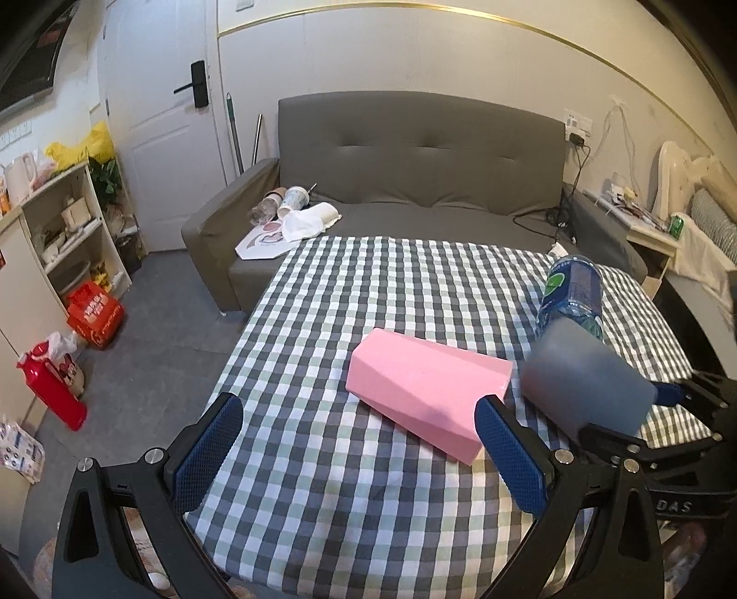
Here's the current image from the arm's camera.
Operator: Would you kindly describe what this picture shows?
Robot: Gripper jaws reach toward a table with a checkered cloth holding a pink faceted object and other items, with a sofa and a white door in the room behind.
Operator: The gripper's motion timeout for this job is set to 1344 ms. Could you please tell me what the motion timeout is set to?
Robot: 1344 ms
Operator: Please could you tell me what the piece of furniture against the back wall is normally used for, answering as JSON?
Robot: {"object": "sofa", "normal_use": "sitting or relaxing on"}
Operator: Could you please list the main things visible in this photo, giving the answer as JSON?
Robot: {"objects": ["sofa", "checkered tablecloth", "pink faceted object", "grey-blue cup-like object", "blue container", "gripper jaws", "white door", "shelf unit", "red bottle-shaped container", "red bag"]}
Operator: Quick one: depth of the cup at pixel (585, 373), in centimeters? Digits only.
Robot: 13.4
